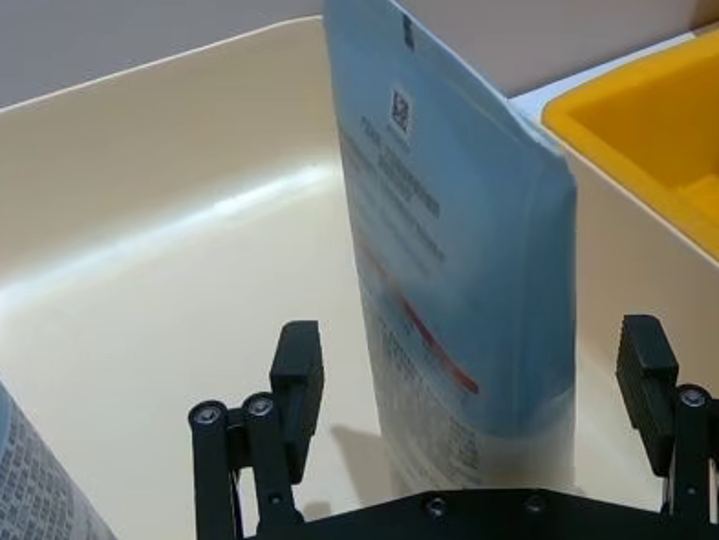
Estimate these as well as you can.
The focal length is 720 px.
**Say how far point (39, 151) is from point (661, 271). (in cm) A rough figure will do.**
Roughly 26 centimeters.

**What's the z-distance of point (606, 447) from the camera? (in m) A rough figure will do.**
Roughly 0.24 meters.

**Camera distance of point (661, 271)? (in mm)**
Roughly 207 millimeters.

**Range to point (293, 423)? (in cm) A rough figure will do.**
Roughly 16 centimeters.

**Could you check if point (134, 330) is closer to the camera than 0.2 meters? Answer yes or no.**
No.

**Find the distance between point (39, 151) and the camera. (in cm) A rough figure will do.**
Roughly 32 centimeters.

